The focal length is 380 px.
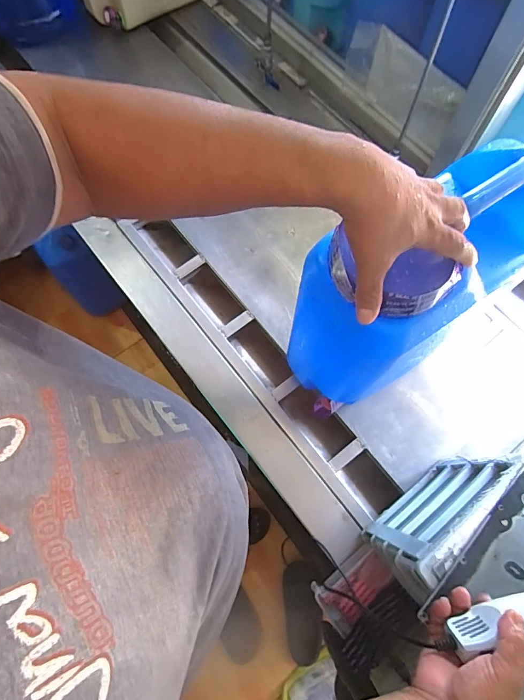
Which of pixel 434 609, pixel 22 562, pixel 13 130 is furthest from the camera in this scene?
pixel 434 609

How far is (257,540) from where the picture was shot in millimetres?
1272

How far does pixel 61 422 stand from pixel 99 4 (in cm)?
142.1

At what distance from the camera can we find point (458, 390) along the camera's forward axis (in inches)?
31.18

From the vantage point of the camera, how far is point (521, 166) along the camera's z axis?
1.372 ft

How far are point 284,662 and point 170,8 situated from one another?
199.7cm

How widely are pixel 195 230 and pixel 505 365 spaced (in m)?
0.77

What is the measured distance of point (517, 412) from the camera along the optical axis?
78.2cm

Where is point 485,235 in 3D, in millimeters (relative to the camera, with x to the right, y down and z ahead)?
(279, -141, 476)

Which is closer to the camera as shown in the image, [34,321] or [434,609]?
[34,321]

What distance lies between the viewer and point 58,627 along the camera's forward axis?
18.5 cm

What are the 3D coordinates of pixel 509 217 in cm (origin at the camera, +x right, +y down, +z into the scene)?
(29.5, -15.5, 45.4)

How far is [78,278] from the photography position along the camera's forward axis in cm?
129.5

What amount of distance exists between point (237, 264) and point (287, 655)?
3.747ft

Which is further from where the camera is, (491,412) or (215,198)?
(491,412)

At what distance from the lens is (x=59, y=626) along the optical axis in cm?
18.6

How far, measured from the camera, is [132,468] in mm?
295

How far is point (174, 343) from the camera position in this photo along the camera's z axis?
82.1cm

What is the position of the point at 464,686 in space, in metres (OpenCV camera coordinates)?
(0.171, 0.285, 0.303)

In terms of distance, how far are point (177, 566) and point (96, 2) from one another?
150.5 cm

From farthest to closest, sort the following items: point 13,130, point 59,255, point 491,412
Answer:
1. point 59,255
2. point 491,412
3. point 13,130

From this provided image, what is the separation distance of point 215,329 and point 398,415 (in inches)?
16.61
